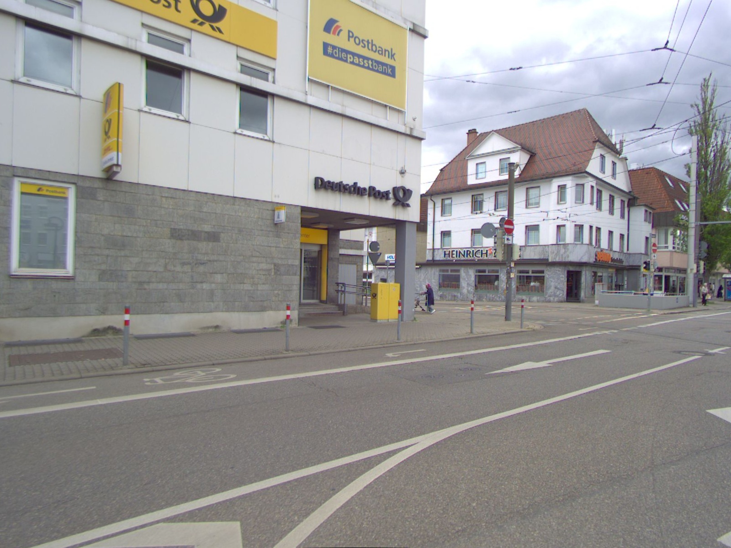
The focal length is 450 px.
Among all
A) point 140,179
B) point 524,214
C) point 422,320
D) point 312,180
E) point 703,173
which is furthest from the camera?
point 703,173

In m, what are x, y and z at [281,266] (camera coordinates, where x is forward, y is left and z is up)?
(12.79, 2.40, 0.20)

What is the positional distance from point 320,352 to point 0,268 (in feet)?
21.5

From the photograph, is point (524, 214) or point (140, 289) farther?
point (524, 214)

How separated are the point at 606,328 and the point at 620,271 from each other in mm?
30630

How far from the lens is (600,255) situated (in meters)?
37.5

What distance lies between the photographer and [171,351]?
8.39m

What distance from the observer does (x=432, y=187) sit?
43736 mm

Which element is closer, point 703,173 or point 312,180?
point 312,180

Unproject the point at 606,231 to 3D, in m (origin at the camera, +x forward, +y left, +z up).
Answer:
(39.56, -21.10, 3.57)

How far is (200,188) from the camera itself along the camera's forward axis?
11.3 metres

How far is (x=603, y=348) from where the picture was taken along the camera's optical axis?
1045 cm

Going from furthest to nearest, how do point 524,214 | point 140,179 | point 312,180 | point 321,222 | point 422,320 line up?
point 524,214, point 321,222, point 422,320, point 312,180, point 140,179

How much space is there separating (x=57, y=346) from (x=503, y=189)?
35672mm

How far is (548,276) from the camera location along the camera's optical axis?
35.3 meters

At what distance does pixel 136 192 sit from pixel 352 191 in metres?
6.24

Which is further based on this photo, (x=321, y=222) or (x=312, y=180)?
(x=321, y=222)

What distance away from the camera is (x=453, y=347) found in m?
10.2

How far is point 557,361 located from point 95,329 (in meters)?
9.79

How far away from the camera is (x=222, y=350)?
28.9 ft

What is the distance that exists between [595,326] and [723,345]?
4.60 m

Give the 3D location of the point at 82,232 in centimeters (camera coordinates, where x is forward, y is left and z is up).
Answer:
(972, 615, 87)

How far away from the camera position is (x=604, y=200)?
38542 mm
